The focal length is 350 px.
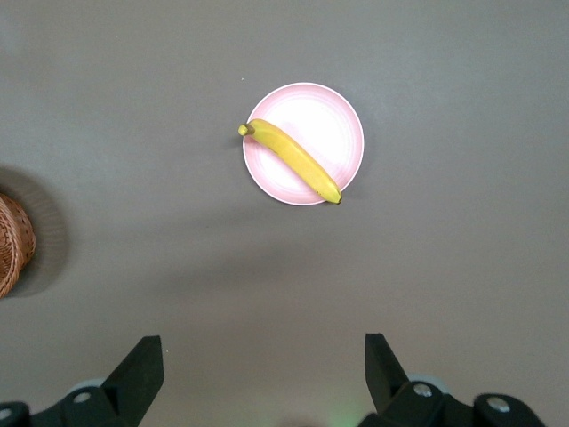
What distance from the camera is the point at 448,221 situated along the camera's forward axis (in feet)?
1.953

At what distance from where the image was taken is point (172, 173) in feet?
1.988

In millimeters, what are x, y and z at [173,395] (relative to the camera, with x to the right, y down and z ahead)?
(-228, 364, 689)

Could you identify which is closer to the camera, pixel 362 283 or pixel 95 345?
pixel 362 283

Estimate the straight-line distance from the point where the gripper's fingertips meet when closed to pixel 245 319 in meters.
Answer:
0.510

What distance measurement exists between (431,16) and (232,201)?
441 millimetres

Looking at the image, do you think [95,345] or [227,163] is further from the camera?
[95,345]

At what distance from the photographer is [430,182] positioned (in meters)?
0.585

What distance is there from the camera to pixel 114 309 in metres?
0.660

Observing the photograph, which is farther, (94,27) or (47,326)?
(47,326)

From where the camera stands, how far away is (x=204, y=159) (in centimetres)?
59.9

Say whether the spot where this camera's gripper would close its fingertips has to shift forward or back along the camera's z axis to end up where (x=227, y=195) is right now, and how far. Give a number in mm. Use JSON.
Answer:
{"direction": "forward", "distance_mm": 445}

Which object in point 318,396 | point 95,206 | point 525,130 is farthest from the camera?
point 318,396

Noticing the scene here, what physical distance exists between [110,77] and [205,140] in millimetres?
192

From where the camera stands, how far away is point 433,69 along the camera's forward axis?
55.3cm

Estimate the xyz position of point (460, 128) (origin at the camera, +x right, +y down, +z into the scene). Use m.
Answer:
(0.289, -0.143, 0.566)

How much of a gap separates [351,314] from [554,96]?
19.50 inches

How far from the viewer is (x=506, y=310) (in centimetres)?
61.9

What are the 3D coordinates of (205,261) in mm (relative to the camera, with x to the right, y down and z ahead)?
(-149, 85, 632)

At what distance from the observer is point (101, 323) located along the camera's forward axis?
66.7 cm

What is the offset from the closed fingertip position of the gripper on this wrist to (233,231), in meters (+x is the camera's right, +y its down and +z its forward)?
(-0.085, -0.030, 0.456)

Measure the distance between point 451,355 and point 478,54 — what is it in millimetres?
529

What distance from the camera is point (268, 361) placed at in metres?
0.663

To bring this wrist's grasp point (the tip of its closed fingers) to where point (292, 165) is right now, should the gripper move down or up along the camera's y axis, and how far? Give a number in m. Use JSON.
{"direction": "up", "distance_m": 0.138}

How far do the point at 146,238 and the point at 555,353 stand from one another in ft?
2.568

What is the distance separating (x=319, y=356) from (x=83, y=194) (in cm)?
53.2

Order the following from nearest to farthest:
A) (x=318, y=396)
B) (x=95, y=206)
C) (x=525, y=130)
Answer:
(x=525, y=130)
(x=95, y=206)
(x=318, y=396)
